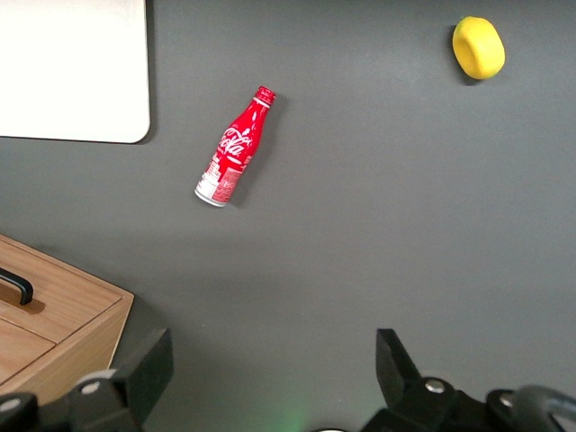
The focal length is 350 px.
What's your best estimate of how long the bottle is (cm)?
19.5
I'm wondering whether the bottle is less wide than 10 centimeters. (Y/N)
Y
